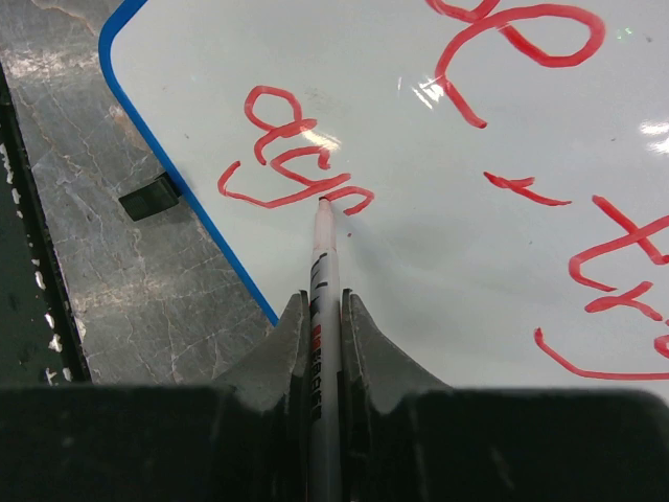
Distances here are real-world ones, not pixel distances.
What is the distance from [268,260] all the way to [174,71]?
90 mm

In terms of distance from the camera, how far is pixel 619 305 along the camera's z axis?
162mm

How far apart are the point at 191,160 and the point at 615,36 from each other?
163 millimetres

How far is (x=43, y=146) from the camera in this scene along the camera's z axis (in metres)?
0.21

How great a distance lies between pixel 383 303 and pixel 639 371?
4.05 inches

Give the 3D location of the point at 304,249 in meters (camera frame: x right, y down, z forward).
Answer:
(-0.013, -0.001, 0.203)

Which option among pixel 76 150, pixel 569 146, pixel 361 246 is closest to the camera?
pixel 569 146

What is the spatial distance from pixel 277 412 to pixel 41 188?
22.5cm

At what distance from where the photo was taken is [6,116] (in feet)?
0.68

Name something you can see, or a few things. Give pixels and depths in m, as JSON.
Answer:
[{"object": "white marker", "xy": [323, 251], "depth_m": 0.158}]

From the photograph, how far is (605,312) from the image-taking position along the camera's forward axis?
0.17m

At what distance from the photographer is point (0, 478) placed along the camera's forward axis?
3.0 cm

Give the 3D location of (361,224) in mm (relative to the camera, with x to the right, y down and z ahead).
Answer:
(11, -11, 187)

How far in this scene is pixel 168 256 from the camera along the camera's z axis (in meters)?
0.23

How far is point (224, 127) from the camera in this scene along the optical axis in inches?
7.38

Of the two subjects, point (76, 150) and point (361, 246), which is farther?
point (76, 150)

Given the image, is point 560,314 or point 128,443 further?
point 560,314

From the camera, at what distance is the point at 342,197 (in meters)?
0.18
